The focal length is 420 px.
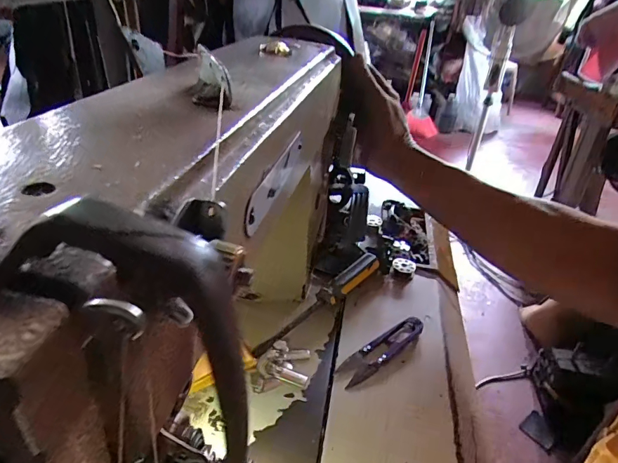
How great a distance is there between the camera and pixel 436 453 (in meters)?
0.291

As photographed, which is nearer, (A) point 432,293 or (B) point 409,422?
(B) point 409,422

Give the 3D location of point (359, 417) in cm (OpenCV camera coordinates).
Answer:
(3.7, 13.5, 30.8)

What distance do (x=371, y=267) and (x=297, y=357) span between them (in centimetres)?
13.6

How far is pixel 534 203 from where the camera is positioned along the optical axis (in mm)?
407

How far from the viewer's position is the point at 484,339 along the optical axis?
1476 millimetres

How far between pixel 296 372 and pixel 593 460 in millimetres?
565

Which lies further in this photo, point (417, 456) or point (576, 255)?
point (576, 255)

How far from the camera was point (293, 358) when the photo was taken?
34.7 cm

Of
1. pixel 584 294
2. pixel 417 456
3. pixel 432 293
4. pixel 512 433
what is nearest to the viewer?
pixel 417 456

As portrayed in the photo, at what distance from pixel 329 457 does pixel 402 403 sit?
76 millimetres

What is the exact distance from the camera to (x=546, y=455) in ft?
3.688

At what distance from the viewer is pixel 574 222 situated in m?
0.394

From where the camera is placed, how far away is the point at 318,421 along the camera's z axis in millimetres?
305

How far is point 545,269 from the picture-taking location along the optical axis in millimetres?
401

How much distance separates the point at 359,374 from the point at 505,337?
134.9 cm

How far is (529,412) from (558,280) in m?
1.012

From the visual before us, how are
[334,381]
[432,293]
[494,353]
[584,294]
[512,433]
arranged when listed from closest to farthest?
1. [334,381]
2. [584,294]
3. [432,293]
4. [512,433]
5. [494,353]

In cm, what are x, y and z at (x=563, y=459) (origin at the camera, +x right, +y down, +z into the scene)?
(66.9, 60.1, 111.2)

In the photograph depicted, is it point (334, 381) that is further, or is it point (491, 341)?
point (491, 341)

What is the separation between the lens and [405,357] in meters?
0.361

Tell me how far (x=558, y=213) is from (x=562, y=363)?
1.018m

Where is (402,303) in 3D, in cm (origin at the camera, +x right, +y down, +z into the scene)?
(9.3, 7.2, 42.3)
